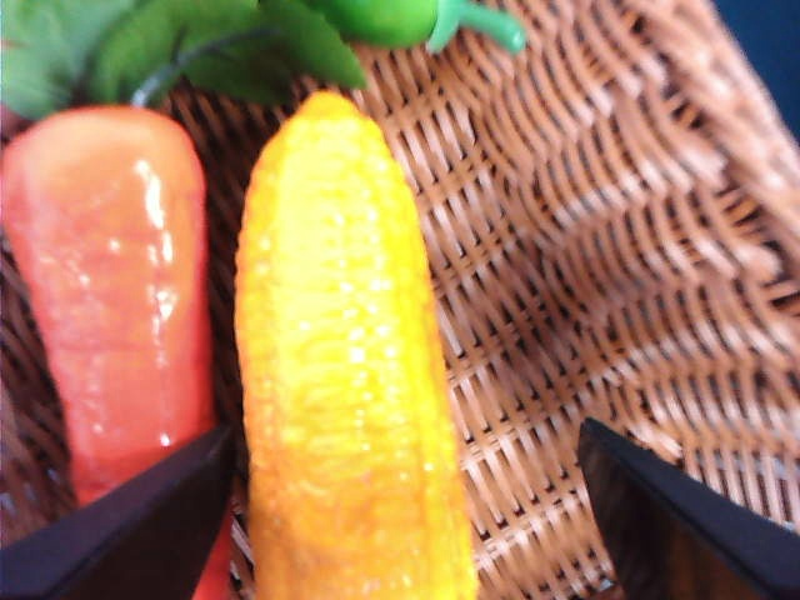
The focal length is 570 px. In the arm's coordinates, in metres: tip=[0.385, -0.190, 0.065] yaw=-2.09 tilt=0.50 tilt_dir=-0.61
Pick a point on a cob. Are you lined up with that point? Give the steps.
Cob: pixel (401, 526)
Spot straight below the gripper: (414, 437)
Offset right in the image ~ -0.003 m
Offset up in the image ~ -0.015 m
Image right, in the arm's axes = (cos(yaw), sin(yaw)) = (cos(-2.09), sin(-2.09)) = (-0.496, -0.868)
Image up, in the arm's axes = (-sin(yaw), cos(yaw)) = (0.868, -0.496)
Move = offset right * image right + offset up * image up = -0.003 * (-0.496, -0.868) + (-0.015) * (0.868, -0.496) = (-0.012, 0.010) m
New position = tip + move = (0.385, -0.190) + (-0.012, 0.010) = (0.373, -0.180) m
Length of the move = sqrt((-0.012)**2 + 0.010**2) = 0.016 m
Lined up (within 0.02 m)? 0.016 < 0.02, so yes
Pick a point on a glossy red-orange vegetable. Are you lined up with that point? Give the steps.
Glossy red-orange vegetable: pixel (106, 275)
Spot straight below the gripper: (414, 437)
Offset right in the image ~ -0.062 m
Offset up in the image ~ 0.034 m
Image right, in the arm's axes = (cos(yaw), sin(yaw)) = (cos(-2.09), sin(-2.09)) = (-0.496, -0.868)
Image up, in the arm's axes = (-sin(yaw), cos(yaw)) = (0.868, -0.496)
Move = offset right * image right + offset up * image up = -0.062 * (-0.496, -0.868) + 0.034 * (0.868, -0.496) = (0.060, 0.037) m
New position = tip + move = (0.385, -0.190) + (0.060, 0.037) = (0.445, -0.153) m
Length of the move = sqrt(0.060**2 + 0.037**2) = 0.070 m
Lined up (within 0.02 m)? 0.070 >= 0.02, so no
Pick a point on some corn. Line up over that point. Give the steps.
Corn: pixel (339, 376)
Spot straight below the gripper: (414, 437)
Offset right in the image ~ -0.015 m
Offset up in the image ~ 0.012 m
Image right, in the arm's axes = (cos(yaw), sin(yaw)) = (cos(-2.09), sin(-2.09)) = (-0.496, -0.868)
Image up, in the arm's axes = (-sin(yaw), cos(yaw)) = (0.868, -0.496)
Move = offset right * image right + offset up * image up = -0.015 * (-0.496, -0.868) + 0.012 * (0.868, -0.496) = (0.018, 0.007) m
New position = tip + move = (0.385, -0.190) + (0.018, 0.007) = (0.403, -0.183) m
Length of the move = sqrt(0.018**2 + 0.007**2) = 0.019 m
Lined up before the move (within 0.02 m)? 0.019 < 0.02, so yes
